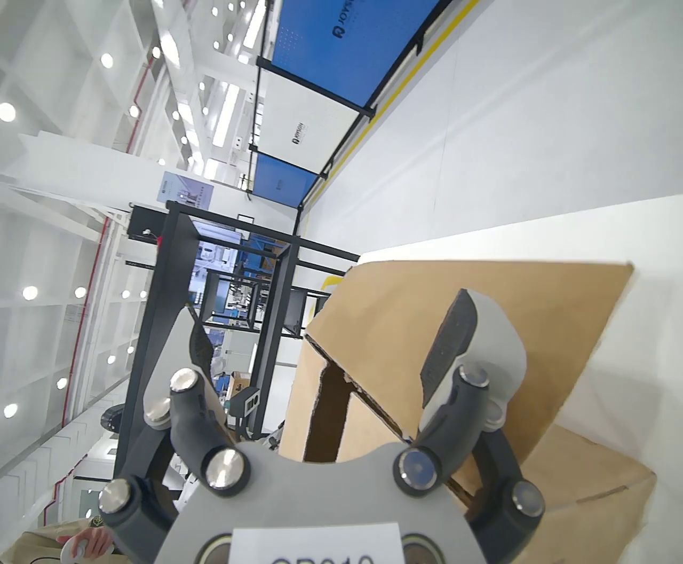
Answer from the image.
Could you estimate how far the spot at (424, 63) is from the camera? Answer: Estimated at 1794 mm.
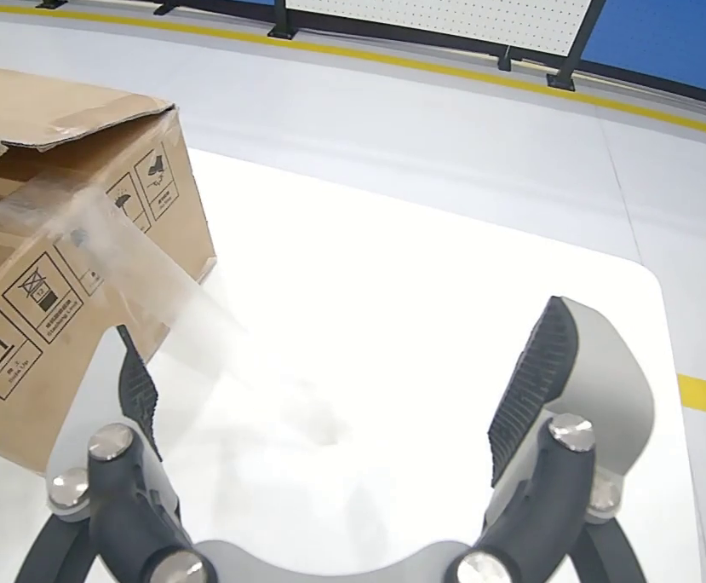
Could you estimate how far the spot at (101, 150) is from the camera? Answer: Estimated at 259 mm.
